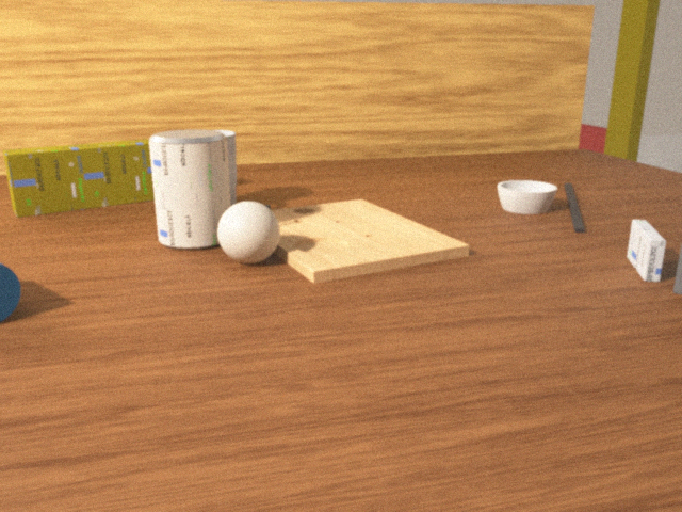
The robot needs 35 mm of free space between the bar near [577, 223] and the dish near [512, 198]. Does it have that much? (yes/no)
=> no
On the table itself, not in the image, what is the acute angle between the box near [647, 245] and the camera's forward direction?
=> 11°
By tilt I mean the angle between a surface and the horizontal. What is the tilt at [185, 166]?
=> 90°
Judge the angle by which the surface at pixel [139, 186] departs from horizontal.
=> 90°
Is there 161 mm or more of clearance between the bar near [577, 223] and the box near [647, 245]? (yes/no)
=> no
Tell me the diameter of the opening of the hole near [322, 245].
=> 52 mm
